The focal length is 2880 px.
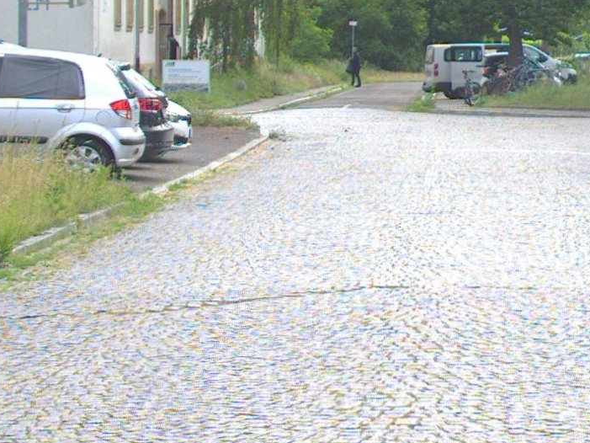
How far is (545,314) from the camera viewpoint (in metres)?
16.3

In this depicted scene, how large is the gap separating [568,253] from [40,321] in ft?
20.3

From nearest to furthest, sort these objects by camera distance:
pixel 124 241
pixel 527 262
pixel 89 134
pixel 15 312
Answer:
1. pixel 15 312
2. pixel 527 262
3. pixel 124 241
4. pixel 89 134

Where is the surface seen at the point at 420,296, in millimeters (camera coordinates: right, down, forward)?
(750, 443, 17316)

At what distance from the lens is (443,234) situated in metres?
22.9

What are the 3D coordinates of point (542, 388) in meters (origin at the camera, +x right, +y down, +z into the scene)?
(1.11, 0.75, 12.98)

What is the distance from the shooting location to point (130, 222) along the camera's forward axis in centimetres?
2532

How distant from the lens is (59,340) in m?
15.1

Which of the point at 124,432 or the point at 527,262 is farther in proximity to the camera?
the point at 527,262

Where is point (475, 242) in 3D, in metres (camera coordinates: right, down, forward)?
(1.38, 0.16, 21.99)

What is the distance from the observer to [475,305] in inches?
658

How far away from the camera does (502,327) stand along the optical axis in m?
15.5

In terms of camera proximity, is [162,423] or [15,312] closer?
[162,423]

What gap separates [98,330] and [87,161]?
44.0 ft

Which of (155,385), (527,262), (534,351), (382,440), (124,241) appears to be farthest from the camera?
(124,241)

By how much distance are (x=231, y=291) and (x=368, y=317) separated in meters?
2.16

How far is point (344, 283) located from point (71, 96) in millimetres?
13490

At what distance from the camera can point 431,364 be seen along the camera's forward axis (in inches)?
542

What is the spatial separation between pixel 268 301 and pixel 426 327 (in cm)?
204

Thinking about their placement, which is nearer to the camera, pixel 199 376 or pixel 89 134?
pixel 199 376

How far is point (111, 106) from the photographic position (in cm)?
3138

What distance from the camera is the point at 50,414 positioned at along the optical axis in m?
12.2

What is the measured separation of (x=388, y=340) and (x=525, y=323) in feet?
3.99
